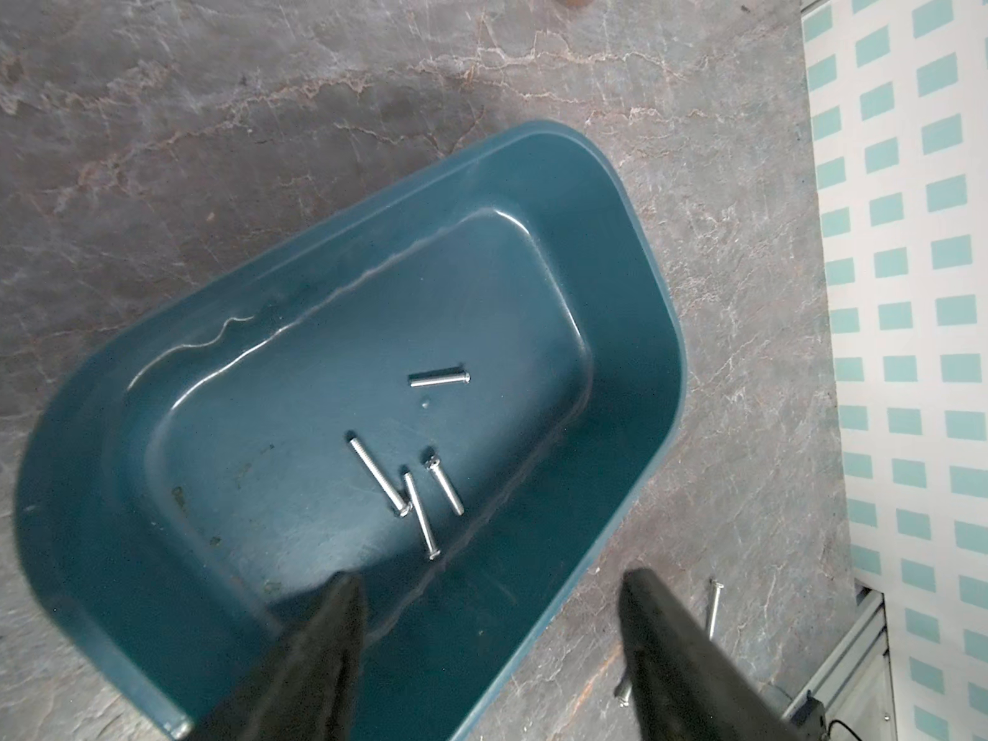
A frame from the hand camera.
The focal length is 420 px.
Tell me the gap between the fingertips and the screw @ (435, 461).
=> Something like 4.6 inches.
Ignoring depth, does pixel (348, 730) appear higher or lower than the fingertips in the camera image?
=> In the camera image, pixel (348, 730) appears lower than the fingertips.
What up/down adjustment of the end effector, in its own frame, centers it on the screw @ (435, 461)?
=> Shift 1.9 inches down.
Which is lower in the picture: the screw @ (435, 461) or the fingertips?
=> In the picture, the fingertips appear lower than the screw @ (435, 461).
